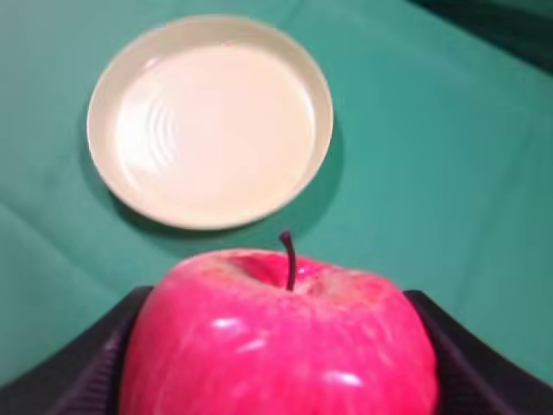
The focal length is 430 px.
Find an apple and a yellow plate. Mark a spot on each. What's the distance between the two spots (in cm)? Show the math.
Apple: pixel (281, 341), depth ≈ 7.3 cm
Yellow plate: pixel (212, 122), depth ≈ 33.7 cm
Difference across the image ≈ 10.0 cm
Depth difference = 33.7 - 7.3 = 26.4 cm
Distance = sqrt(difference across the image^2 + depth difference^2) = sqrt(10.0^2 + 26.4^2) = 28.2 cm
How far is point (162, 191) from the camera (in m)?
0.309
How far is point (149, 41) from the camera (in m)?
0.348
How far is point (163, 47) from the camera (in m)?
0.354
